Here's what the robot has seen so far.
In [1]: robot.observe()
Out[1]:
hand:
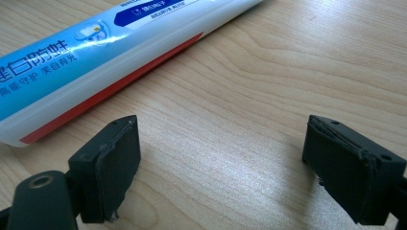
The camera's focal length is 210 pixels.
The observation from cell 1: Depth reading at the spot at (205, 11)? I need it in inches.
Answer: approx. 4.9 in
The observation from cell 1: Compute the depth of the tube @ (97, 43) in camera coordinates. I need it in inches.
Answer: approx. 3.9 in
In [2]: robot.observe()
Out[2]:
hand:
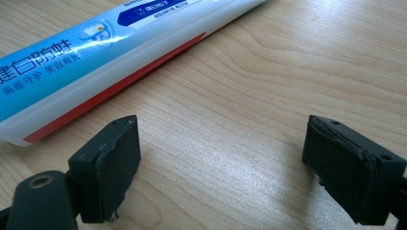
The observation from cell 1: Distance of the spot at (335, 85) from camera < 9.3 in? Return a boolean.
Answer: true
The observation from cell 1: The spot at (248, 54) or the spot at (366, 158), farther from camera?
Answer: the spot at (248, 54)
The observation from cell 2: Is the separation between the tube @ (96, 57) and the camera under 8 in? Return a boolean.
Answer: true
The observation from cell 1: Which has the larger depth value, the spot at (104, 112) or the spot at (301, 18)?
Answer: the spot at (301, 18)
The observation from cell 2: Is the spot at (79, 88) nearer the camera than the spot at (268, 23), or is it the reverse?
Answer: the spot at (79, 88)
